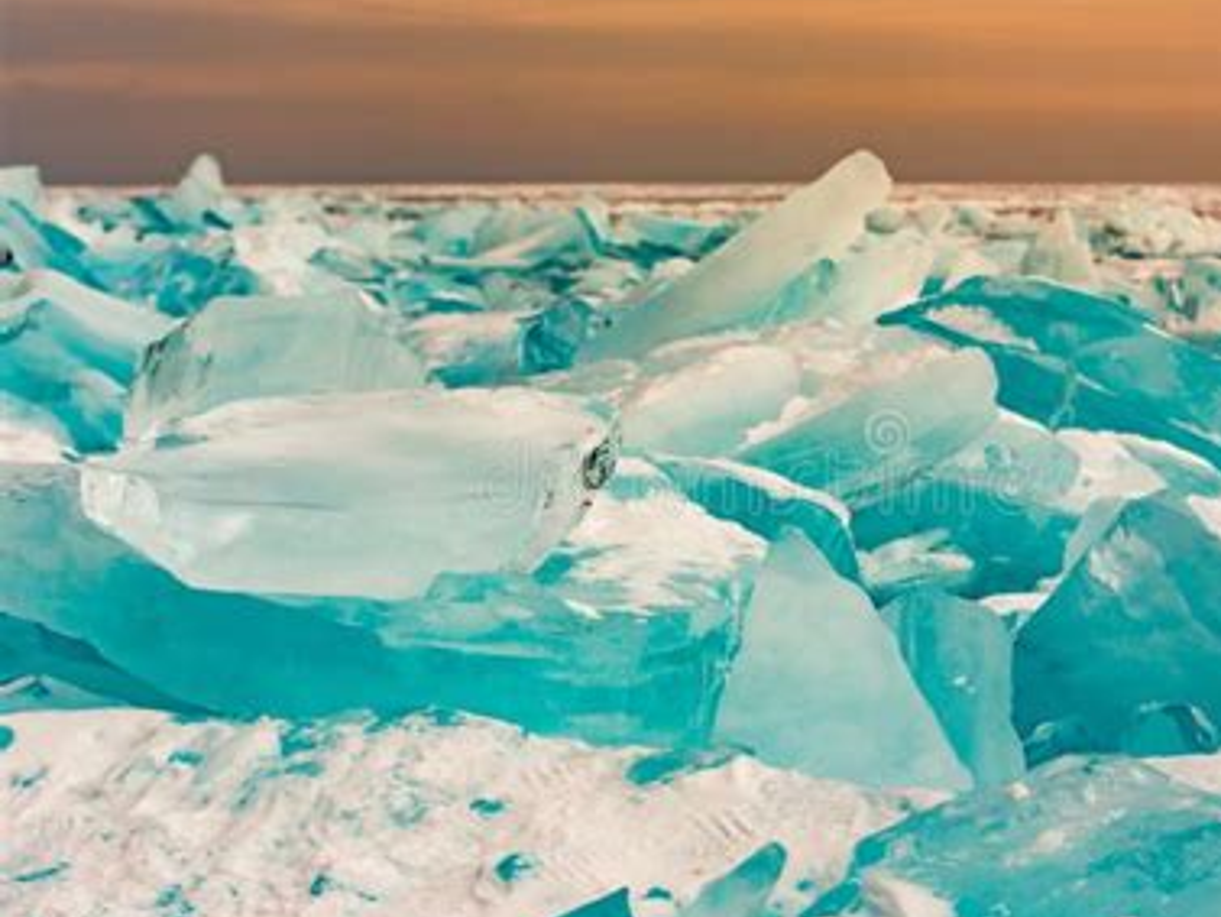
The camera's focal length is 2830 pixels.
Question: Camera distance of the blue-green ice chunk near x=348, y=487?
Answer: 463.0 cm

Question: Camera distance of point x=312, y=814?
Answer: 415.2 cm

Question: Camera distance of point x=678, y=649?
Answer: 459.8 cm

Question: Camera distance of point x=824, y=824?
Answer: 413.3 cm

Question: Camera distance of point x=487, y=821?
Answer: 411.7 cm

